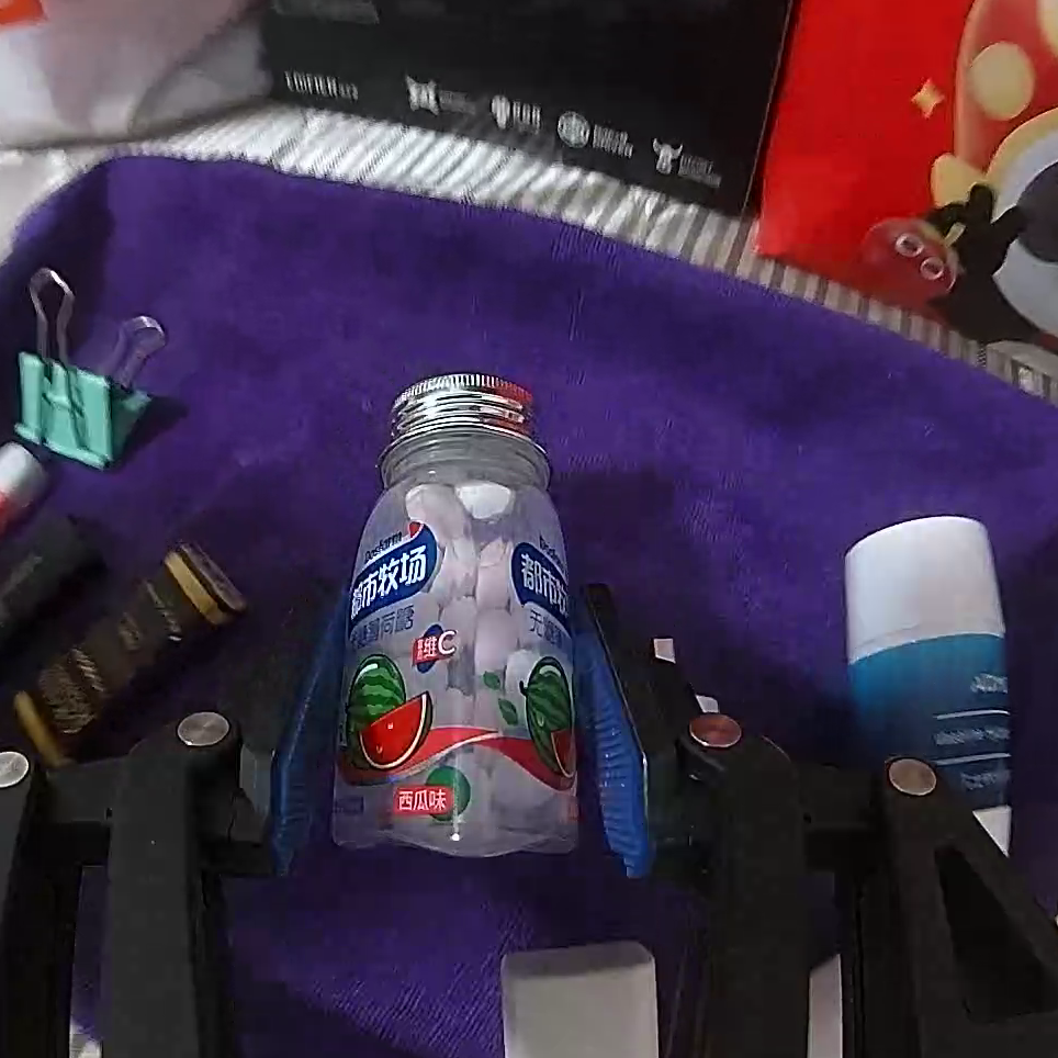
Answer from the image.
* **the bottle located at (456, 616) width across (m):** 0.036
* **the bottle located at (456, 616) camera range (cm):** 9.3
